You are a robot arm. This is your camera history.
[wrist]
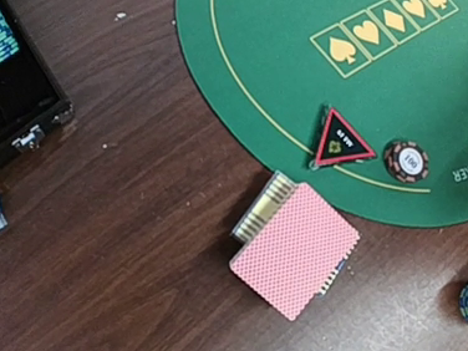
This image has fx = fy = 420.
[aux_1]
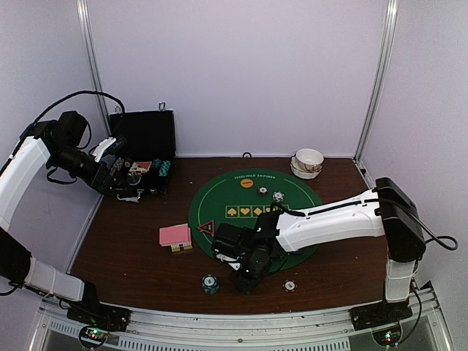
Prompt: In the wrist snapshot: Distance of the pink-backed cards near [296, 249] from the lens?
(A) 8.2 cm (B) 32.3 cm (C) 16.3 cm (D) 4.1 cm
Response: (B)

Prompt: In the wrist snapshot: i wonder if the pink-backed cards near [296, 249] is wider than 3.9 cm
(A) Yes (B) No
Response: (A)

